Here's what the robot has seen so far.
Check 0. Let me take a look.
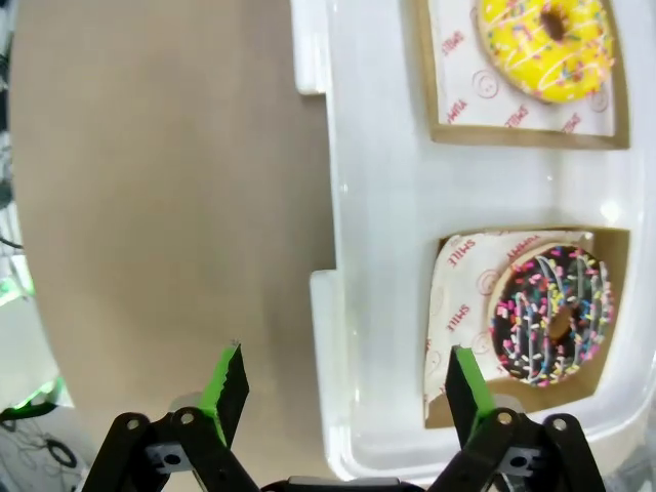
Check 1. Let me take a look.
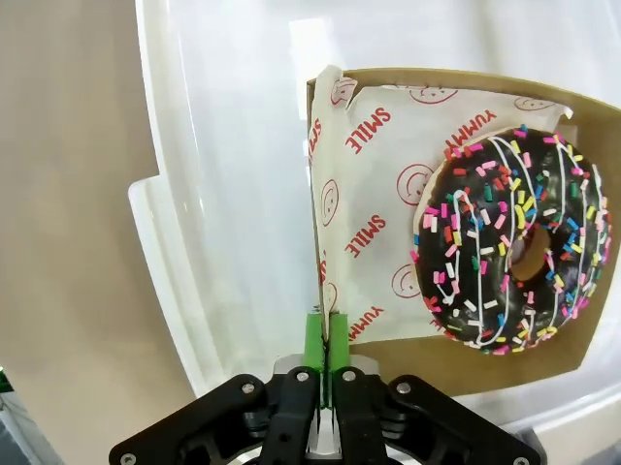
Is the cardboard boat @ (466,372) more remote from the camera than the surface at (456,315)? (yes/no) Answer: yes
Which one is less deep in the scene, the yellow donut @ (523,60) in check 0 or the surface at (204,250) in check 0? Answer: the yellow donut @ (523,60) in check 0
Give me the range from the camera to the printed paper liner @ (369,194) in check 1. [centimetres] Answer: 14.1 cm
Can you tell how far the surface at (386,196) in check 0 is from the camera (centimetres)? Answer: 21.2 cm
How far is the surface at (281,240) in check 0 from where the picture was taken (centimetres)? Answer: 22.7 cm
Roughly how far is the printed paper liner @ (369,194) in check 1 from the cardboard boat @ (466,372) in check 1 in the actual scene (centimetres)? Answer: 9.5 cm
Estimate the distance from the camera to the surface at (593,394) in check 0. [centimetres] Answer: 21.5 cm
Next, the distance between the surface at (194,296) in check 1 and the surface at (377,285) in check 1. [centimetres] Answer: 8.1 cm
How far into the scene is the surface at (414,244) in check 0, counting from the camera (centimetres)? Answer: 22.0 cm
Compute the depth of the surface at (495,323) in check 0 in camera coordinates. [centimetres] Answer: 20.5 cm
